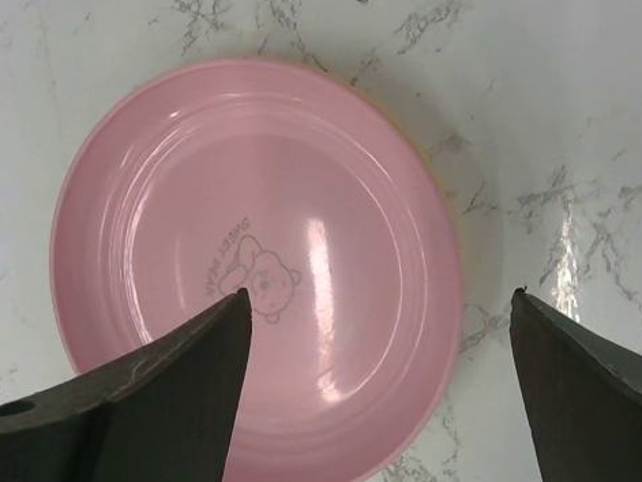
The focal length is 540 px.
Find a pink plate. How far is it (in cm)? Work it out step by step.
Pixel: (250, 175)
Endpoints: (95, 130), (432, 410)
Size in pixels = √((432 - 95)² + (410 - 130)²) = 438 px
Real size ≈ 19.3 cm
Depth = focal length × real size / size in pixels = 540 × 19.3 / 438 = 23.8 cm
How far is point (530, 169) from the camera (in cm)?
23.6
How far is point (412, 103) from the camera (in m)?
0.242
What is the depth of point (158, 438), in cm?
8.9
